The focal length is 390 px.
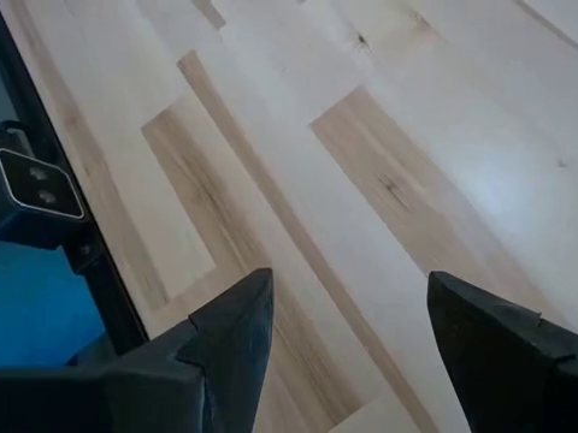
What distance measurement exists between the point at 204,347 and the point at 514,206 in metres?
0.168

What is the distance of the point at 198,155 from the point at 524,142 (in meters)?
0.181

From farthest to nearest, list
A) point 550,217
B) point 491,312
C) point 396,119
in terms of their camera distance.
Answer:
point 396,119 → point 550,217 → point 491,312

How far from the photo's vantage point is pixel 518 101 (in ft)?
0.620

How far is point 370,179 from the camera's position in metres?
0.204

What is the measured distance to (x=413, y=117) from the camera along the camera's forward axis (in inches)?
8.05

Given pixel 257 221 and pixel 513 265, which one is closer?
pixel 513 265

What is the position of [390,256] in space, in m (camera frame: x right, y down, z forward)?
(0.051, 0.020, 0.191)

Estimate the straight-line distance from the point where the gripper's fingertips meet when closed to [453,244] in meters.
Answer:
0.096

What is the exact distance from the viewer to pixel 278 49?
0.799ft

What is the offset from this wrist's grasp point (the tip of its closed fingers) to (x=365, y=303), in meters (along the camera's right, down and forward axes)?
(0.020, 0.024, 0.081)

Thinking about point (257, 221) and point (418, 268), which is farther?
point (257, 221)

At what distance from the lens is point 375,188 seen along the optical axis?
0.202 m

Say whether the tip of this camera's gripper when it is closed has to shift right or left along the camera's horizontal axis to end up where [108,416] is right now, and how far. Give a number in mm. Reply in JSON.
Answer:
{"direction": "left", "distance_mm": 36}

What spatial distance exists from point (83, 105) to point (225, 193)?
13.8 cm

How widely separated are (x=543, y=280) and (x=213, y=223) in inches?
6.70

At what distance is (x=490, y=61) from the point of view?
19.9 cm

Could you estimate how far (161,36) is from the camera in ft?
0.912

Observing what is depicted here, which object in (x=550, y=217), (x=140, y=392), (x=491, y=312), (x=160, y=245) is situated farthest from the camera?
(x=160, y=245)

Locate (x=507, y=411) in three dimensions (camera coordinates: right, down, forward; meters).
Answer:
(0.039, 0.035, 0.066)

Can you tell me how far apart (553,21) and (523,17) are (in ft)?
0.048

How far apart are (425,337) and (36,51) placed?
349mm

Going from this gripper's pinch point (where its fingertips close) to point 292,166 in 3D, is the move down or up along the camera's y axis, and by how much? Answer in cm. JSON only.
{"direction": "up", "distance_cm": 4.7}

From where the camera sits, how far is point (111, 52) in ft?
0.950

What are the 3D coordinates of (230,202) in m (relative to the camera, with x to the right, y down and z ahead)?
(-0.033, -0.008, 0.227)

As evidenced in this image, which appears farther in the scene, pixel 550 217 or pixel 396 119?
pixel 396 119

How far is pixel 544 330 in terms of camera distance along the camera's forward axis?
0.215 feet
